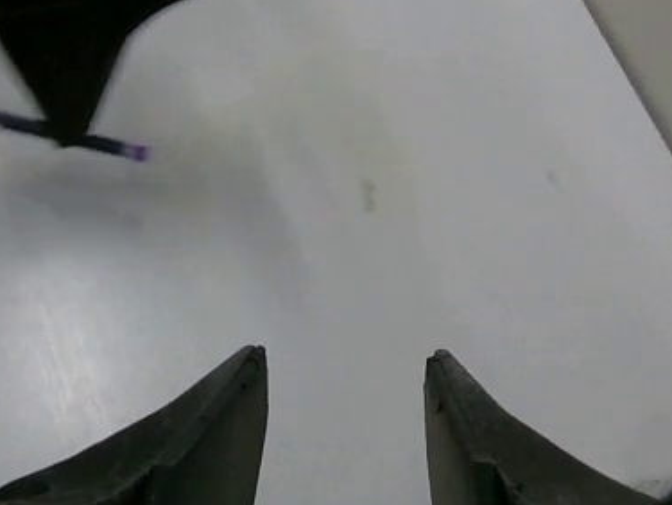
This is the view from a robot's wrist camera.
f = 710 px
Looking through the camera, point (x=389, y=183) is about 52.2 centimeters away.
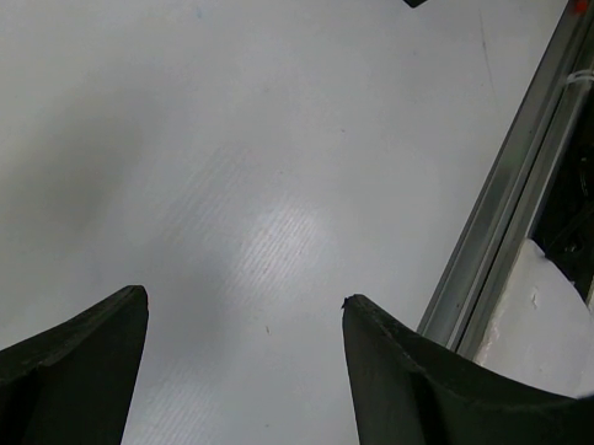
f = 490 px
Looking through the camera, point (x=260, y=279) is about 29.5 centimeters away.
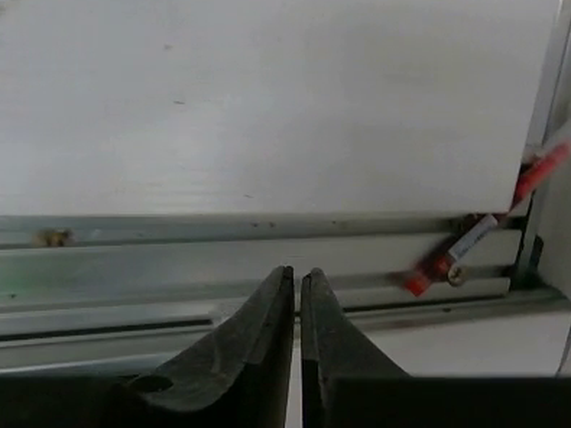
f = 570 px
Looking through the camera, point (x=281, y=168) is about 23.5 centimeters away.
